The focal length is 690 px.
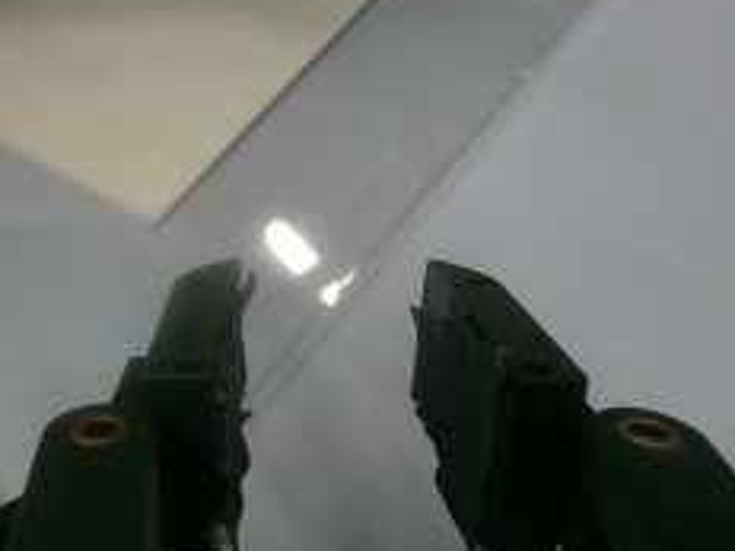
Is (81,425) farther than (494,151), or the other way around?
(494,151)

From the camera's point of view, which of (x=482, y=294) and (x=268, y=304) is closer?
(x=482, y=294)

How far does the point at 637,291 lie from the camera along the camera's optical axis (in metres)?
0.177

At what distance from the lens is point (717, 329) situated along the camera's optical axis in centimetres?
17.3

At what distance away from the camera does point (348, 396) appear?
6.15 inches

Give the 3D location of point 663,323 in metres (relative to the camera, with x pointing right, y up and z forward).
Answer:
(0.068, -0.011, 0.173)

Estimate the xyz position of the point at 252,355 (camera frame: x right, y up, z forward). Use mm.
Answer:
(-27, -19, 161)

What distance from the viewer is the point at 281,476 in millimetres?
145

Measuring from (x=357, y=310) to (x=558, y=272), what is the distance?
0.166ft

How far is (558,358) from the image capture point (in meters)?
0.079

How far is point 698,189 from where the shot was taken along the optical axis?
0.197 m

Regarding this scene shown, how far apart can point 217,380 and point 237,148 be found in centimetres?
13.3

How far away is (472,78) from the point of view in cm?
21.9

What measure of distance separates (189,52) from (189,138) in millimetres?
39

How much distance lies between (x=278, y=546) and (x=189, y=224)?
87 millimetres

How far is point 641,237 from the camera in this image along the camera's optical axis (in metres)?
0.187

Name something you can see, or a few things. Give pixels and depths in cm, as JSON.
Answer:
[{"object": "beige sheet", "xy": [147, 52], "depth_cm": 22.0}]
